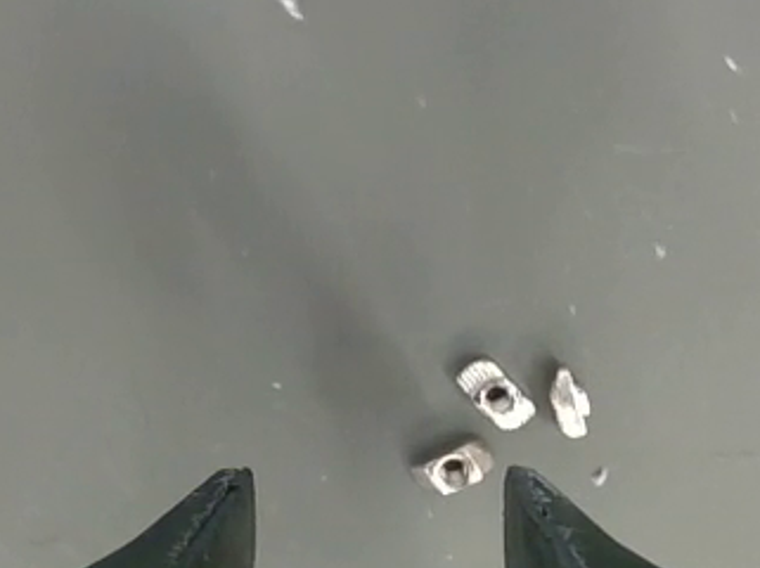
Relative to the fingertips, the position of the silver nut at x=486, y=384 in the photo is higher.
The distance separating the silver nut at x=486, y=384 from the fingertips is 3.7 cm.
